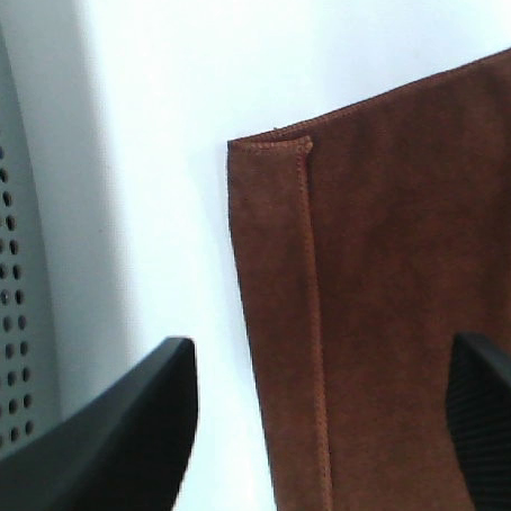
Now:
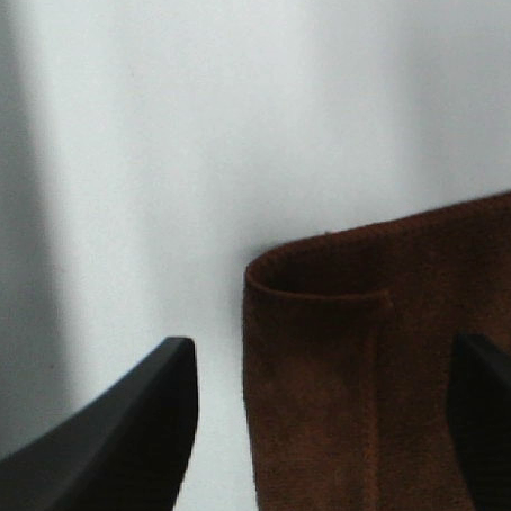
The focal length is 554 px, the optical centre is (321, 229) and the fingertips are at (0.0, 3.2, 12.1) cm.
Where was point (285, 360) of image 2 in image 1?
[253, 193]
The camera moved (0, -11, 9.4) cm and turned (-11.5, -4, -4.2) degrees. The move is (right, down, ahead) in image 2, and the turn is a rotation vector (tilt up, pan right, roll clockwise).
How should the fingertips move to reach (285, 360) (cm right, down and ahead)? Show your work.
Match in image 1: (253, 193)
Lens distortion: small
With the camera's turn undone = (253, 193) rotated by (11.5, 4, 4.2) degrees = (297, 75)
Disparity in y = 75 - 360 = -285 px
Pixels from centre = 75 - 229 = -154 px
Depth = (focal length · move down - pixels from centre · move ahead) / disparity = (554 · (-11) - (-154) · 9.4) / (-285) = (-6094 - (-1447.6)) / (-285) = -4646.4 / (-285) = 16.3 cm
Right of the camera = (x - centre x) · depth / focal length = (285 - 321) · 16.3 / 554 = -1.1 cm
Down from the camera = (y - centre y) · depth / focal length = (360 - 229) · 16.3 / 554 = 3.9 cm
Offset = (right, down, depth) - fingertips = (-1.1, 3.9, 16.3) - (0.0, 3.2, 12.1) = (-1.1, 0.7, 4.2) cm
Would closing now pinch that exact spot? no
